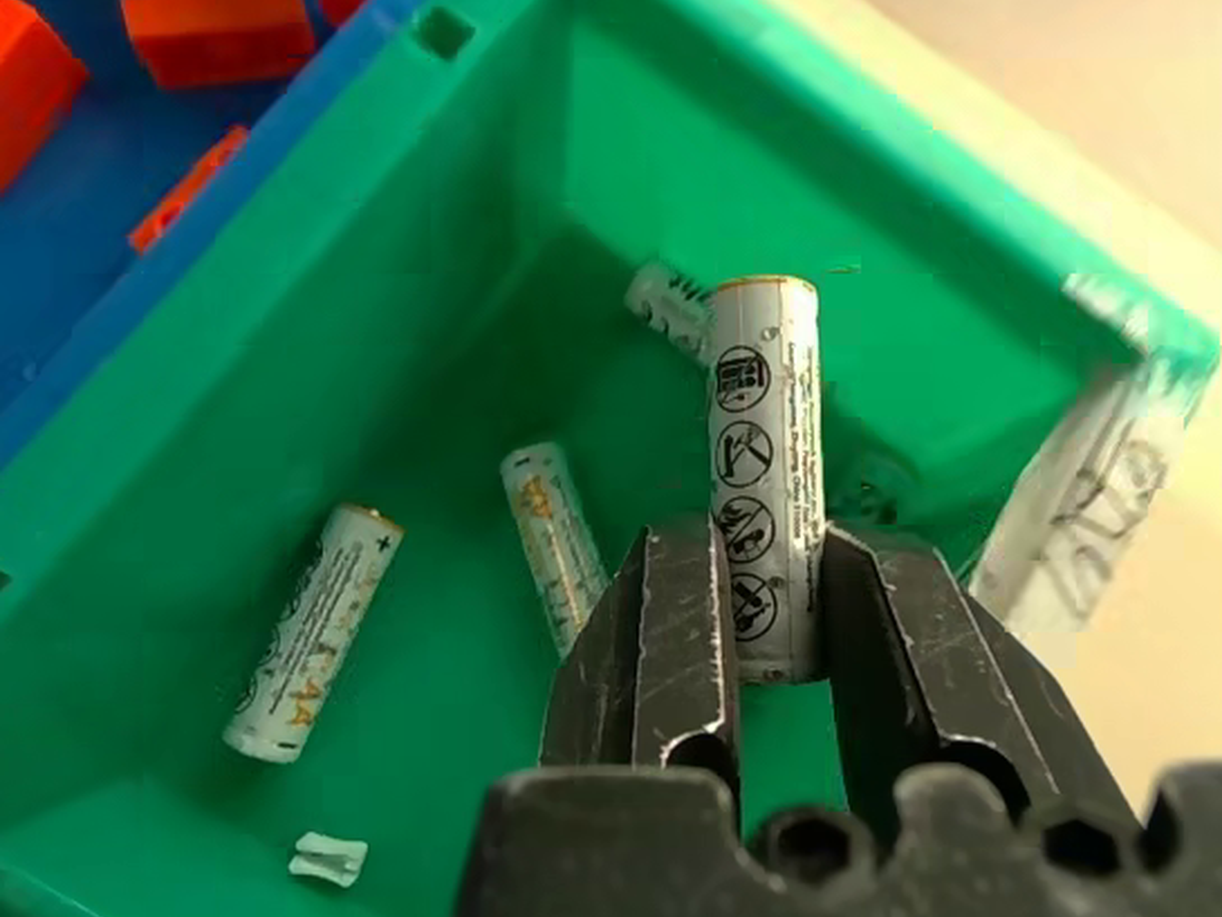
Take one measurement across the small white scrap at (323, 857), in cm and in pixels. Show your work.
Physical size: about 1.3 cm
Endpoints: (296, 850), (362, 867)
Size in the image = sqrt((362 - 296)^2 + (867 - 850)^2) = 68 px
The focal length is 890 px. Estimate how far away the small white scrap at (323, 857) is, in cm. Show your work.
Depth = focal length * physical size / size in the image = 890 * 1.3 / 68 = 17.0 cm
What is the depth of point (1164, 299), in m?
0.138
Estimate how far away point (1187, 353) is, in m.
0.138
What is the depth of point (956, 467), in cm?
19.9
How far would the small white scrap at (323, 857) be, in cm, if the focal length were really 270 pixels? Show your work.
Depth = focal length * physical size / size in the image = 270 * 1.3 / 68 = 5.2 cm
